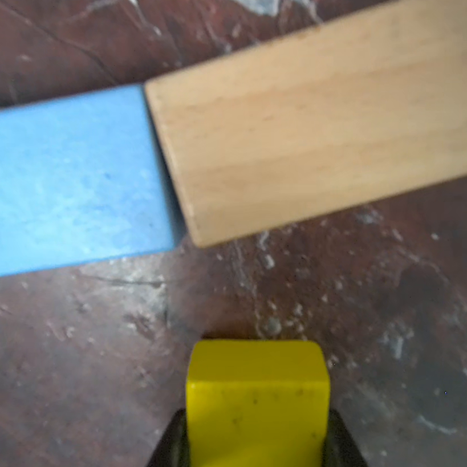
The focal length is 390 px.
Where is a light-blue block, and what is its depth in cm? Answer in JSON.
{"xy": [39, 185], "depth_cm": 7.0}
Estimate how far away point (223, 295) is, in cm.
9.0
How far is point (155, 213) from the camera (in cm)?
7.1
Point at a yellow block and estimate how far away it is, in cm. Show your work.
Pixel: (256, 385)
Edges: (190, 449), (321, 449)
Apparent span = 321 - 190 = 131 px
Physical span ≈ 2.8 cm
Distance = focal length * physical span / apparent span = 390 * 2.8 / 131 = 8.3 cm
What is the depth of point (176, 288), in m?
0.091
